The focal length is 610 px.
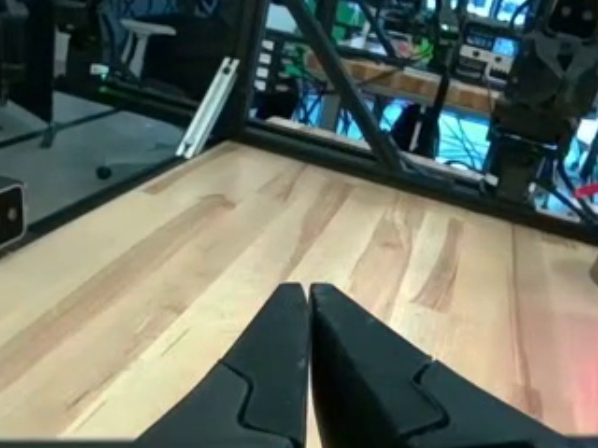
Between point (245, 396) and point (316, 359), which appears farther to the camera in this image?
point (316, 359)

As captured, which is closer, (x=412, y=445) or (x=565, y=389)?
(x=412, y=445)

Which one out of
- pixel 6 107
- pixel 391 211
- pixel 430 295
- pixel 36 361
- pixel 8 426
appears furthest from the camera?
pixel 6 107

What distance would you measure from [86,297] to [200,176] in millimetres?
288

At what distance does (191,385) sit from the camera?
352 mm

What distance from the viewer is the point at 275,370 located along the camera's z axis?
74 mm

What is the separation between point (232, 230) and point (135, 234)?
3.66 inches

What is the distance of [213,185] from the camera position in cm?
65.4

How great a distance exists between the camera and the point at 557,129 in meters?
0.70

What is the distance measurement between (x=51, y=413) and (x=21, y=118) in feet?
11.65

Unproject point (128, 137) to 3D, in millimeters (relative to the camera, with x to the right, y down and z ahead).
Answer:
(-1003, -509, 3492)

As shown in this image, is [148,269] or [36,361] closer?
[36,361]

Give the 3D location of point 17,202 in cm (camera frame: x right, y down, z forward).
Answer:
(-20.4, -1.6, 42.8)

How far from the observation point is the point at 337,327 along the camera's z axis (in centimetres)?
9.1

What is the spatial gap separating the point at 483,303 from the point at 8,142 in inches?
119.31

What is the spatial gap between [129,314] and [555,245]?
505 millimetres

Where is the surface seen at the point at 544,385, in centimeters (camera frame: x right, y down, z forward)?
(17.0, 11.2, 43.3)

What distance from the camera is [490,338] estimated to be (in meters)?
0.48

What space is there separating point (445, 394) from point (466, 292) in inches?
19.44

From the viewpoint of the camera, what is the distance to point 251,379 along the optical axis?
0.07 metres

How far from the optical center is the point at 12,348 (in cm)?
34.5

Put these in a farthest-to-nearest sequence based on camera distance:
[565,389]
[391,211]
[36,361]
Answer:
[391,211], [565,389], [36,361]

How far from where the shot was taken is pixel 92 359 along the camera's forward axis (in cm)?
35.3
